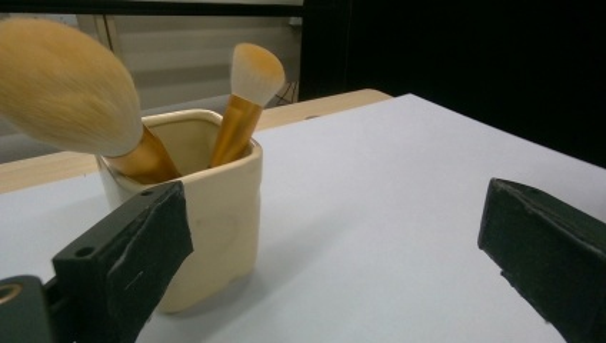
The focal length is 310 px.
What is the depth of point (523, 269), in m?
0.075
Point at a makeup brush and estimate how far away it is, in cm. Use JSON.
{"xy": [67, 92], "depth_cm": 9.6}
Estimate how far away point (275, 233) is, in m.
0.280
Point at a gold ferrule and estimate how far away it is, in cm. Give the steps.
Location: (243, 112)
Edges: (218, 129), (248, 140)
Apparent size = sqrt((248 - 218)^2 + (140 - 129)^2) = 32 px
Real size: about 1.9 cm
Depth = focal length * real size / apparent size = 310 * 1.9 / 32 = 18.4 cm
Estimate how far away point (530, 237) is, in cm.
7.2
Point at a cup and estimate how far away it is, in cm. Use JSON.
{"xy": [222, 189], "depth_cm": 17.2}
